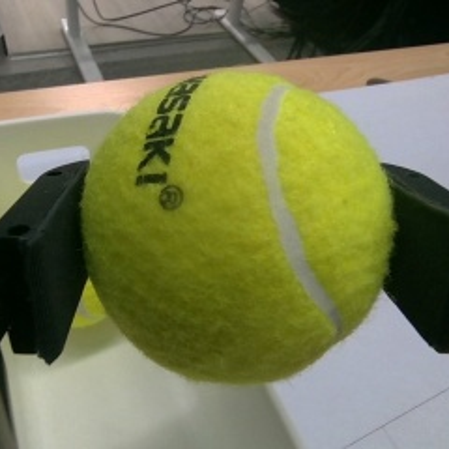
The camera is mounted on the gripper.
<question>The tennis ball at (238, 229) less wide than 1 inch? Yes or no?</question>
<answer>No</answer>
